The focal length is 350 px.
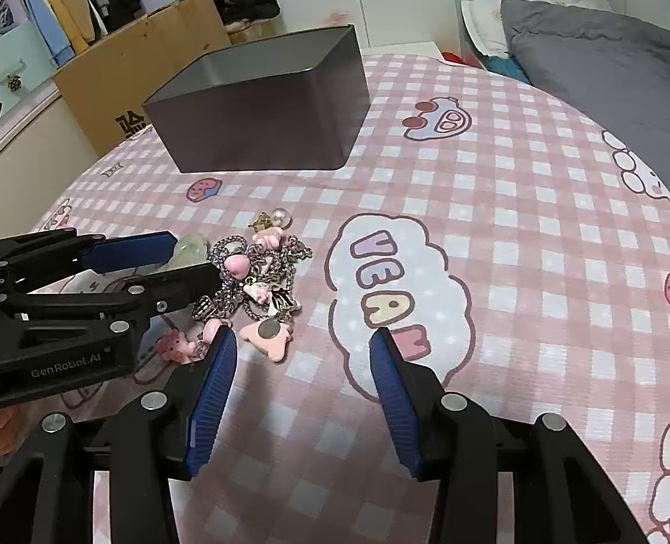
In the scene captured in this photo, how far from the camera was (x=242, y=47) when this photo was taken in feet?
0.777

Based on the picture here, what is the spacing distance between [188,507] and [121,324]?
7.5cm

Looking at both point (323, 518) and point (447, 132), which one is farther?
point (447, 132)

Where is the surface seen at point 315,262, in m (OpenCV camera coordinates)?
(-0.009, -0.005, 0.169)

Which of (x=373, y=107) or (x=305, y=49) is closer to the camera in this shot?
(x=305, y=49)

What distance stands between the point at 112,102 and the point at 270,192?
0.861 metres

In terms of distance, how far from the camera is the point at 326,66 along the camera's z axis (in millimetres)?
172

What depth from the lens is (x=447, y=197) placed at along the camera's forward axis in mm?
177

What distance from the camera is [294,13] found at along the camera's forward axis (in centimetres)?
109.9

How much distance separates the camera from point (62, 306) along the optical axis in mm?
101

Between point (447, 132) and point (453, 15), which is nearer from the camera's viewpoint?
point (447, 132)

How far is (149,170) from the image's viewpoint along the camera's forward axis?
10.68 inches

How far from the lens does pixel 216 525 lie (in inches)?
3.90

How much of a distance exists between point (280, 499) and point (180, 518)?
0.042 m

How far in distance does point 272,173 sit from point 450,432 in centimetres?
19.3

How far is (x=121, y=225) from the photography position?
0.749ft

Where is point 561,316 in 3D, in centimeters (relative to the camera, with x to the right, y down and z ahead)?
(9.4, 2.0, 12.4)

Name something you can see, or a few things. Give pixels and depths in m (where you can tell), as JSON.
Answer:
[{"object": "grey bed", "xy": [644, 65]}, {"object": "round table", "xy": [559, 230], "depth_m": 0.149}]
